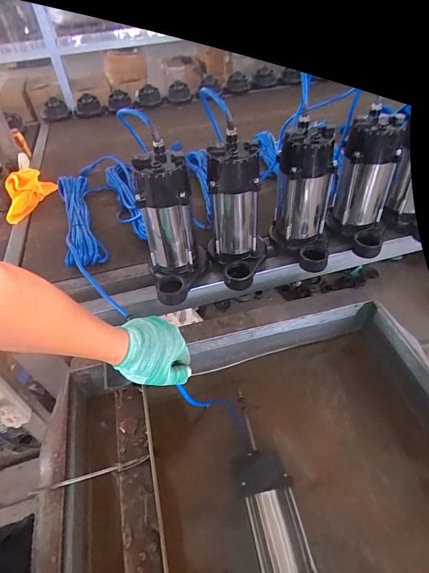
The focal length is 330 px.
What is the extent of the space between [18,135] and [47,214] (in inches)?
14.22

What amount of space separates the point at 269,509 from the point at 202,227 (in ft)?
1.782

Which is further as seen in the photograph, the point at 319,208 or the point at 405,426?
the point at 319,208

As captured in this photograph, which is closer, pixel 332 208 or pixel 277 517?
pixel 277 517

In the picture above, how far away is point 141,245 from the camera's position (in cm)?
75.9

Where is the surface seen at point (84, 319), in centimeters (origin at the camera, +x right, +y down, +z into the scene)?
(-15.3, 3.9, 39.1)

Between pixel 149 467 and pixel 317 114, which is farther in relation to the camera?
pixel 317 114

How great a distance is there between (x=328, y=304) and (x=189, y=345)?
0.260 m

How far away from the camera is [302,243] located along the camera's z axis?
0.670 meters

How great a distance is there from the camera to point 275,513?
0.499 metres

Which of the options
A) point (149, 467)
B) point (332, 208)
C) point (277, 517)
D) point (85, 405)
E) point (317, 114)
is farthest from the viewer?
point (317, 114)

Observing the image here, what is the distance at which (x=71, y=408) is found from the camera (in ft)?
1.665

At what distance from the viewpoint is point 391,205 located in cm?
73.7

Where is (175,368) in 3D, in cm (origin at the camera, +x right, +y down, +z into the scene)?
(-5.6, 11.9, 48.5)

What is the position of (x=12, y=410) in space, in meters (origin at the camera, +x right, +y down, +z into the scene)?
(-0.447, 0.276, 0.736)

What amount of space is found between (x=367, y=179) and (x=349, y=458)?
0.495 meters

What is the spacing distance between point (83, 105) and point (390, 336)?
116.1 cm

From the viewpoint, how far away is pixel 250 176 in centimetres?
55.0

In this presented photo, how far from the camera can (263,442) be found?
56.7cm

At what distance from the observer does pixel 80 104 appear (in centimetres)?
110.4

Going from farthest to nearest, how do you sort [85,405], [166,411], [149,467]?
[166,411] → [85,405] → [149,467]

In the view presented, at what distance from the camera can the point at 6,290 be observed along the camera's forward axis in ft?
0.938

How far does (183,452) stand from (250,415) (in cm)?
13.4
